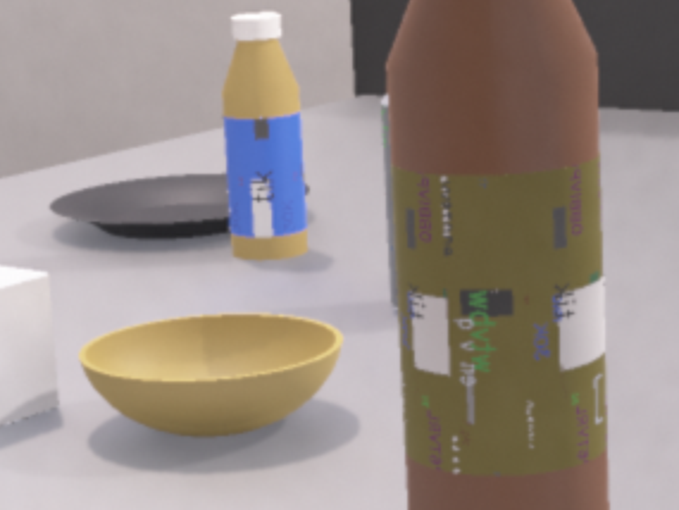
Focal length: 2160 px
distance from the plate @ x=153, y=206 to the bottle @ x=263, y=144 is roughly 21 cm
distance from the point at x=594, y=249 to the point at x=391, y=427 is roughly 23 cm
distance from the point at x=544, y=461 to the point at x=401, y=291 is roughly 8 cm
